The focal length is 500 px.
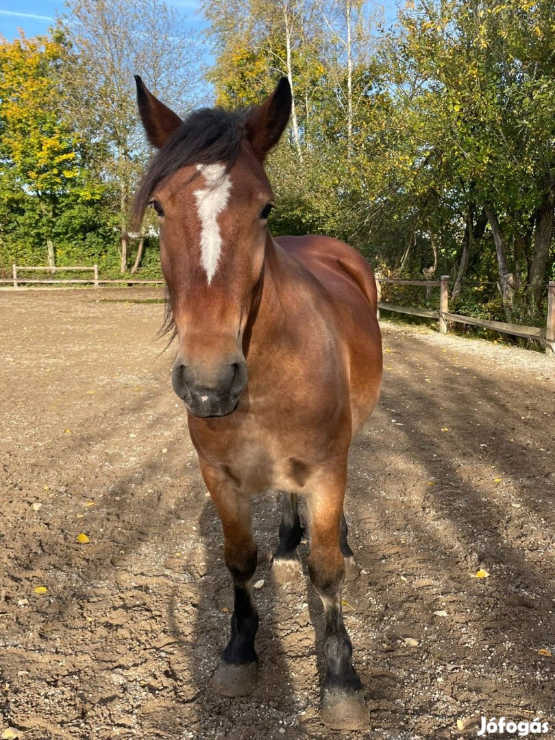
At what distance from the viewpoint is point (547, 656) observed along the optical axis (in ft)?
7.56

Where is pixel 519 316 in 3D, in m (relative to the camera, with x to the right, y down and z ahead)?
(5.23, -1.15, 10.84)

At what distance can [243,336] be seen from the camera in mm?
1774

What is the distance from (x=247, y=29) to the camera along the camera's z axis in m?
20.3

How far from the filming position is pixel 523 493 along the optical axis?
12.9ft

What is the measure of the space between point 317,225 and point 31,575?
52.1 ft

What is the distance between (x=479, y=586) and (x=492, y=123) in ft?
30.4

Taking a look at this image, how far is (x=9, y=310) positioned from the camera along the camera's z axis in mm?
15734

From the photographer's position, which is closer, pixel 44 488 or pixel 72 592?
pixel 72 592

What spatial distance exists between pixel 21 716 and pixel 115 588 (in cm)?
84

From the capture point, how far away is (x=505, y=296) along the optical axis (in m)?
11.3

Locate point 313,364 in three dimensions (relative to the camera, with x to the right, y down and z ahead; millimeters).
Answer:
(148, -24, 2057)

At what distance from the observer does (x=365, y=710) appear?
205 centimetres

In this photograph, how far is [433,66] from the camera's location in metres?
9.66

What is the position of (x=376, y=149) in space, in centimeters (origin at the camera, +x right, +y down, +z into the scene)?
(250, -557, 1268)

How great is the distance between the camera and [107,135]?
23.7m

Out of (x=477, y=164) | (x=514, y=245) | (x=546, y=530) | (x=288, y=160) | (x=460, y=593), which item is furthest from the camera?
(x=288, y=160)

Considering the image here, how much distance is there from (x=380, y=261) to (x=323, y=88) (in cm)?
658

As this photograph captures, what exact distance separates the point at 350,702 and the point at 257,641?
0.62 metres

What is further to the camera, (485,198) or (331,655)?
(485,198)

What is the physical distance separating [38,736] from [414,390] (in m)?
6.06

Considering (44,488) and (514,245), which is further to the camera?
(514,245)

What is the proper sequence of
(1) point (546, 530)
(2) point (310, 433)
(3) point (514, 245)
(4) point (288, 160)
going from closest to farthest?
(2) point (310, 433) < (1) point (546, 530) < (3) point (514, 245) < (4) point (288, 160)
